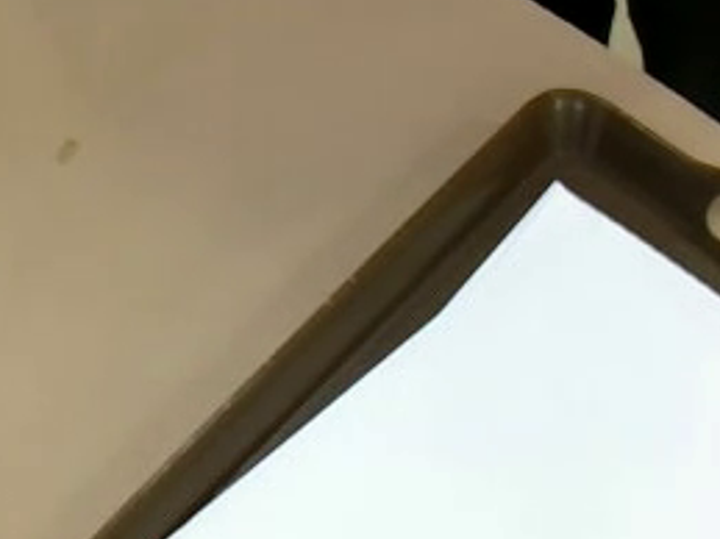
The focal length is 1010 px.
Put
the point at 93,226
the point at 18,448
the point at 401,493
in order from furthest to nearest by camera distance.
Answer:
the point at 93,226, the point at 18,448, the point at 401,493

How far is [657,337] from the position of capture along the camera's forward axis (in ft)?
1.557

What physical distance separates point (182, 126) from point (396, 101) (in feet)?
0.400

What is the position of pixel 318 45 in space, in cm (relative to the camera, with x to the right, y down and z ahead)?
(-2.3, -13.1, 57.9)

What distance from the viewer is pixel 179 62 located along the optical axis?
0.587 m

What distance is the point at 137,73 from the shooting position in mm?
588

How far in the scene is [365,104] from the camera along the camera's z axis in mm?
557

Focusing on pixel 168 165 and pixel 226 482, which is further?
pixel 168 165

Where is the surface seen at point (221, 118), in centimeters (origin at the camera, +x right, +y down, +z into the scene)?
(-7.8, -8.7, 56.5)

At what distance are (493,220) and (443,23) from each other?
0.136 metres

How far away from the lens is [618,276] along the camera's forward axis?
1.609 feet

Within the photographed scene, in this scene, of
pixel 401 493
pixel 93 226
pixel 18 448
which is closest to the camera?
pixel 401 493

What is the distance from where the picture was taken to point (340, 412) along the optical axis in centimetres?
47.8

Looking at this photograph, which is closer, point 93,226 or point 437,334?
point 437,334

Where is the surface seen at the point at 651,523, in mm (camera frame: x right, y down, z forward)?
(135, 113, 437)

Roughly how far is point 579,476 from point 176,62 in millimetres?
332

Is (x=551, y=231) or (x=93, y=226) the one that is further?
(x=93, y=226)

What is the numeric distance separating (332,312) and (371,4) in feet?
0.688

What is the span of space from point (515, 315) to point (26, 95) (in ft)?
1.070

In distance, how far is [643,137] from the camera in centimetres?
49.7

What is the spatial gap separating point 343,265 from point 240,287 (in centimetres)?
5.4

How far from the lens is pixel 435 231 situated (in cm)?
49.9

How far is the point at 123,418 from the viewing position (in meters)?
0.495
